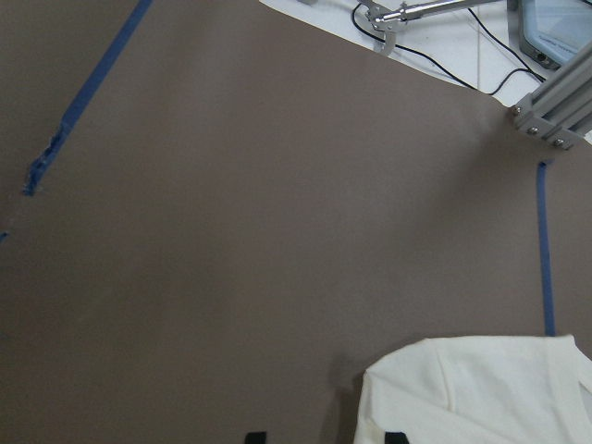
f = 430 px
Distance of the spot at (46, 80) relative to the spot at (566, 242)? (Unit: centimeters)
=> About 45.0 cm
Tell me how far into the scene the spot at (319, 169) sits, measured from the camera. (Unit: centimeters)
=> About 34.3 cm
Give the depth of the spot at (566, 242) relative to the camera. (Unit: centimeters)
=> About 39.3 cm
